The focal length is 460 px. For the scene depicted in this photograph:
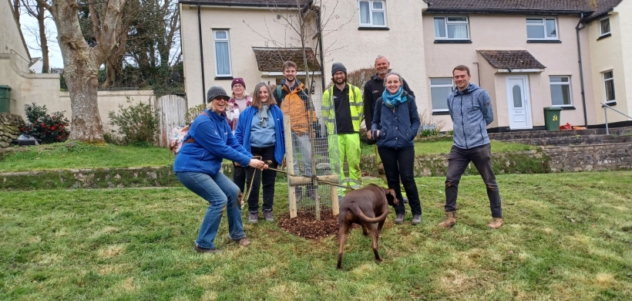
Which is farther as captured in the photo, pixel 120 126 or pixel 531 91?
pixel 531 91

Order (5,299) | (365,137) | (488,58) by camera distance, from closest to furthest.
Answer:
(5,299) < (365,137) < (488,58)

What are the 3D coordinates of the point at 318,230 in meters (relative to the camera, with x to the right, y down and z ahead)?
(0.04, 1.06, 6.16)

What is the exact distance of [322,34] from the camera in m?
17.7

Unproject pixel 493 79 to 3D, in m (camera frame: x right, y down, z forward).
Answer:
(7.55, -3.03, 19.70)

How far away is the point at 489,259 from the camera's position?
5.25m

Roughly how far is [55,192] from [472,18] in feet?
59.4

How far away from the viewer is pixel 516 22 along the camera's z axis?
69.0ft

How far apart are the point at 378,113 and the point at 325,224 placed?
1.69m

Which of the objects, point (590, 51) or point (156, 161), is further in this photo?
point (590, 51)

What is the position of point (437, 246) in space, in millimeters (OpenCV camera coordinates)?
(1470, 1162, 5613)

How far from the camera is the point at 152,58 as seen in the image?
88.0 feet

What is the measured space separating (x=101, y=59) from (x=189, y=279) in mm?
11705

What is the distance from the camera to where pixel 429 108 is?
19672mm

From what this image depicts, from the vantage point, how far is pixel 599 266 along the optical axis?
17.1ft

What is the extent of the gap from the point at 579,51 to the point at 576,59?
14.8 inches

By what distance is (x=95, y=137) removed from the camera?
13812 mm

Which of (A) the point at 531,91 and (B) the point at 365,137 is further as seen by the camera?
(A) the point at 531,91

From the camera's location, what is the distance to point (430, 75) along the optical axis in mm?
20141

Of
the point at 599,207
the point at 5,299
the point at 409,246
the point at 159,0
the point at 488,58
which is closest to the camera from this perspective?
the point at 5,299

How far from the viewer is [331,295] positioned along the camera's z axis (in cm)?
436

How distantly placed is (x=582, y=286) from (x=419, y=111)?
1497 centimetres

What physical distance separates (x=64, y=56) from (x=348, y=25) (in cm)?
1022
